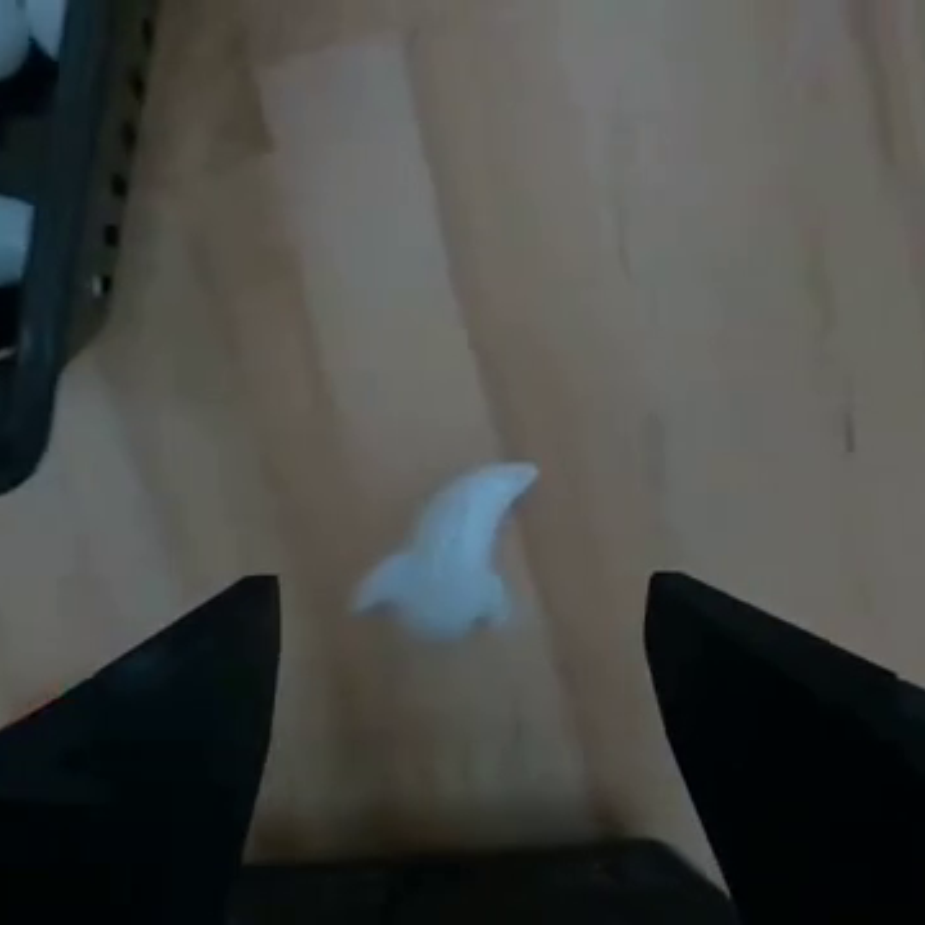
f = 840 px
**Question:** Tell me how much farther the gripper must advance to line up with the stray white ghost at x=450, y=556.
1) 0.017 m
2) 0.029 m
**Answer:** 2) 0.029 m

